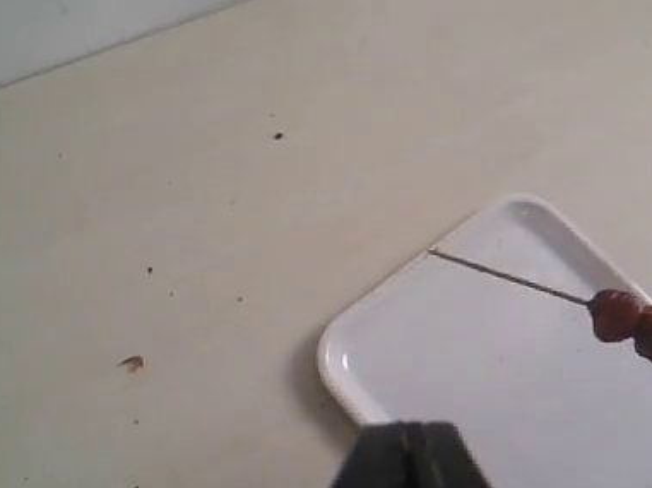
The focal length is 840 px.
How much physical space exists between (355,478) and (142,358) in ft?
1.24

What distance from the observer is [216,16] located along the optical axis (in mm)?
589

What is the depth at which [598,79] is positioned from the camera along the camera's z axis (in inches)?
23.77

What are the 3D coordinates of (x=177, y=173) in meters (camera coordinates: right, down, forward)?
(-0.090, -0.042, 0.522)

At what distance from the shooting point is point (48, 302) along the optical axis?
0.47 meters

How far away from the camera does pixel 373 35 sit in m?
0.60

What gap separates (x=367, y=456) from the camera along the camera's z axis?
0.339ft

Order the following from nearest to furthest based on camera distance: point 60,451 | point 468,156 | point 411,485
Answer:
point 411,485 < point 60,451 < point 468,156

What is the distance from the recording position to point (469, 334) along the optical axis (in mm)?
490

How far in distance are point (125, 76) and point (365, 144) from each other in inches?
6.22

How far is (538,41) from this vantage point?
61.5 cm

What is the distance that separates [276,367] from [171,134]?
0.17m

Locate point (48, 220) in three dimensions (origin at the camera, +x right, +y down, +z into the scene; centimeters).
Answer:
(-15.7, -1.3, 49.7)

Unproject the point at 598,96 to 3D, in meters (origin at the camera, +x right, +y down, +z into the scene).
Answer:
(0.195, -0.106, 0.595)

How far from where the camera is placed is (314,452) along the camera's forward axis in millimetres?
445

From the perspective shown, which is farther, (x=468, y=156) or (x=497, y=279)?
(x=468, y=156)

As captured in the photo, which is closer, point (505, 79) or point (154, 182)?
point (154, 182)

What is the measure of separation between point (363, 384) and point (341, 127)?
0.584ft

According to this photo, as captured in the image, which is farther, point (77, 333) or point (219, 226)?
point (219, 226)

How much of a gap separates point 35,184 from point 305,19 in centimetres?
21.7

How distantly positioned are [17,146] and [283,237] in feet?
0.54

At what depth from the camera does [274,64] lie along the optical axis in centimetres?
57.5

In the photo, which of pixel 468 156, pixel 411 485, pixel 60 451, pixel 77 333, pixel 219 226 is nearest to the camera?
pixel 411 485
